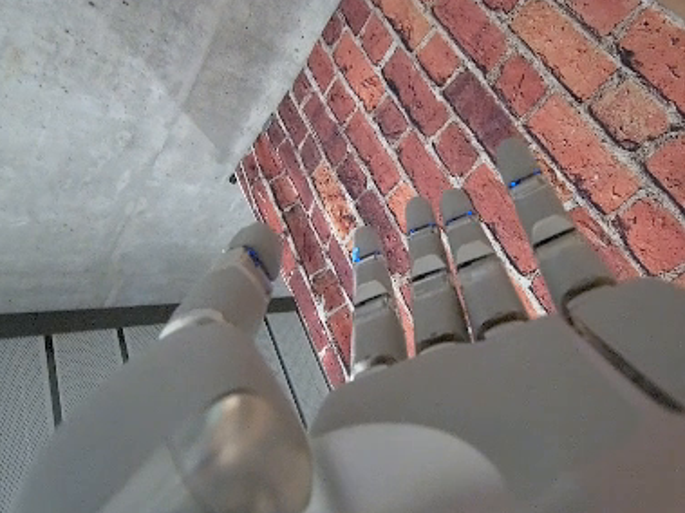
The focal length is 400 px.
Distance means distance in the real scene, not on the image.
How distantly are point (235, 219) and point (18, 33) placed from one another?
0.711 metres

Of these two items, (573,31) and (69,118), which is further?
(69,118)

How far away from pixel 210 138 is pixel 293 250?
0.396m

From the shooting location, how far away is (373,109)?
32.32 inches

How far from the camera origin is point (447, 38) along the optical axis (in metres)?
0.703

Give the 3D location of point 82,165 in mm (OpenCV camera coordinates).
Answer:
(-633, -207, 1047)

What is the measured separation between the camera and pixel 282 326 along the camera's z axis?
1866 mm

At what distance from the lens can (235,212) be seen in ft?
4.545

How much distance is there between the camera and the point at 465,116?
67.4 centimetres

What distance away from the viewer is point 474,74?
66.3 cm

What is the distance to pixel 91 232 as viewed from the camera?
1.213 meters

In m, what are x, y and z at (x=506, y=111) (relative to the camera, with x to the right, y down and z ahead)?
(0.265, -0.214, 0.620)

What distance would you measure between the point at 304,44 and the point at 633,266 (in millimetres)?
875

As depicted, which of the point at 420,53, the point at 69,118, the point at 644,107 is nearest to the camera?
the point at 644,107

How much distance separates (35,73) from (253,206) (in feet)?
1.656

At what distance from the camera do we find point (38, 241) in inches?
45.89

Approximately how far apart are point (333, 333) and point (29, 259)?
2.991ft

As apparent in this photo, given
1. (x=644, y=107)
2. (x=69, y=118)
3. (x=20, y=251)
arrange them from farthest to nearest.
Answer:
(x=20, y=251)
(x=69, y=118)
(x=644, y=107)

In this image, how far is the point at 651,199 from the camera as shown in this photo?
481 mm

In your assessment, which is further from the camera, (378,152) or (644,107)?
(378,152)

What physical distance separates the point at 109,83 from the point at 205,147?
265mm

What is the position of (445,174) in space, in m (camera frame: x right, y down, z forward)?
(0.185, -0.134, 0.696)

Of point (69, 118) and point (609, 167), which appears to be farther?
point (69, 118)
